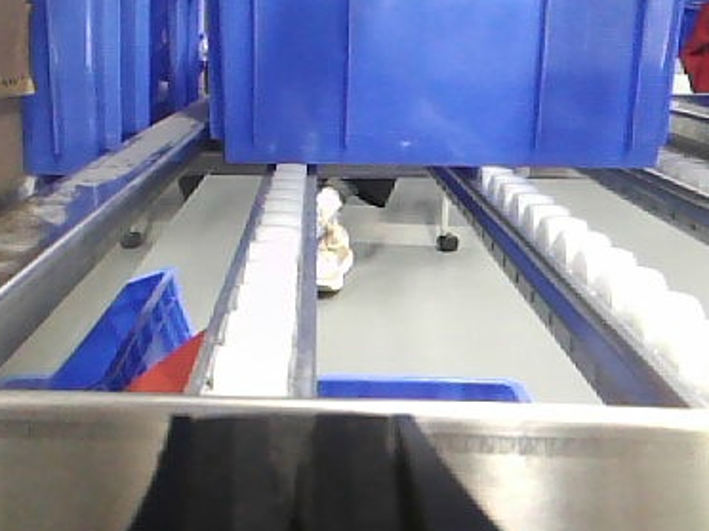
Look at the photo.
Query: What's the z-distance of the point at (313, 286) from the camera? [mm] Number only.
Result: 409
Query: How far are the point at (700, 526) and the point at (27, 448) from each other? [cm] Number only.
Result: 14
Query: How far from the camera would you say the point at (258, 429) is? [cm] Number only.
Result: 10
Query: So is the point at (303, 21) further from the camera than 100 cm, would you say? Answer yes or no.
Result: No.
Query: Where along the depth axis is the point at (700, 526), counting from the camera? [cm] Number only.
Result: 20
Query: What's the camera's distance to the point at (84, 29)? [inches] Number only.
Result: 23
